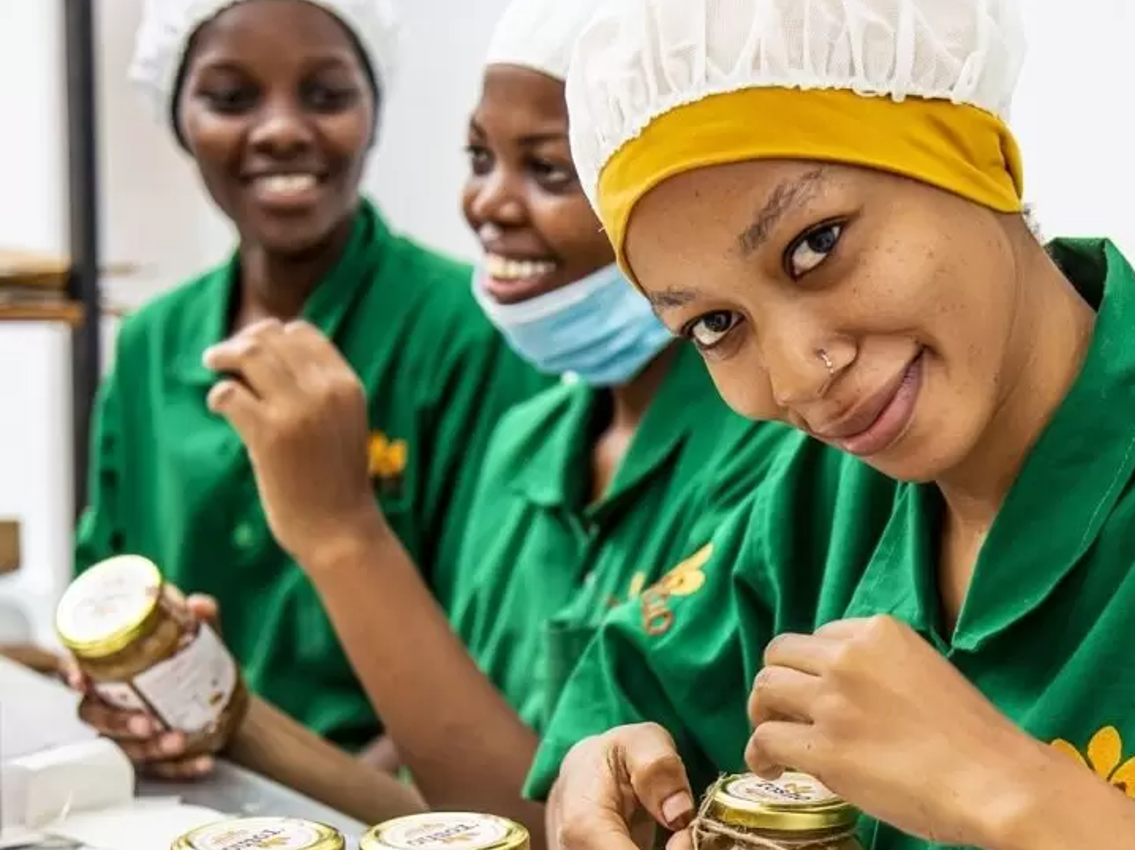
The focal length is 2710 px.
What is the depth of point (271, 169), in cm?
188.7
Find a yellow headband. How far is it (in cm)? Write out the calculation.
Pixel: (816, 135)
Opposite edges: (607, 163), (1012, 138)
Size in pixels = sqrt((1012 - 607)**2 + (163 - 138)**2) = 406 px
Real size ~ 16.6 cm
Distance = focal length * real size / size in pixels = 2710 * 16.6 / 406 = 110.8 cm
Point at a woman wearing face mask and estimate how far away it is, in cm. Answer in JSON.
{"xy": [549, 457], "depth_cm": 161.2}
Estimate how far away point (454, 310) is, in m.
1.909
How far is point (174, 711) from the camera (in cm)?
148.1
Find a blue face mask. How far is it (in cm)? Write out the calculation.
Pixel: (582, 329)
Opposite edges: (487, 316), (671, 338)
Size in pixels = sqrt((671 - 487)**2 + (338 - 316)**2) = 185 px
Real size ~ 10.5 cm
Distance = focal length * real size / size in pixels = 2710 * 10.5 / 185 = 153.8 cm
